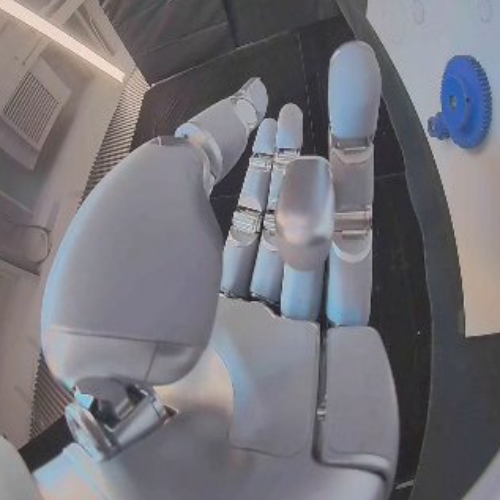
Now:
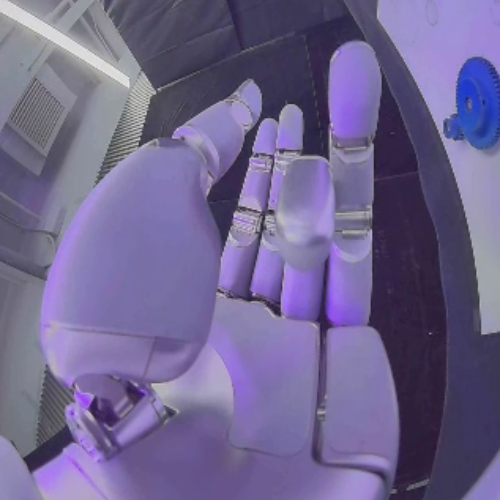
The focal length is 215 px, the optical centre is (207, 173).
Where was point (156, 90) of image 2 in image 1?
[151, 86]
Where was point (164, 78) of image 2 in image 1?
[158, 73]
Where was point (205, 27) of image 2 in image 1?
[200, 24]
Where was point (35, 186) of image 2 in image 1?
[28, 181]
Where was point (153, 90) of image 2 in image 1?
[147, 85]
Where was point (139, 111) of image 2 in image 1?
[133, 106]
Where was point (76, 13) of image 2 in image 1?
[71, 7]
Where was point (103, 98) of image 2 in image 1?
[97, 93]
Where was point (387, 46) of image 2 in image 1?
[376, 45]
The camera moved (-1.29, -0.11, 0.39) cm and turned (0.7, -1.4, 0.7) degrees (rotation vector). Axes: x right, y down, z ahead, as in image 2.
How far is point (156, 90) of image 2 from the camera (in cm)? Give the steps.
Same point in image 1: (151, 86)
Lens distortion: too large to triangulate
Depth by eye ≈ 148.4 cm
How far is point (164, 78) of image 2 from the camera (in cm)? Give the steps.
Same point in image 1: (158, 73)
Lens distortion: too large to triangulate
Depth by eye ≈ 140.3 cm
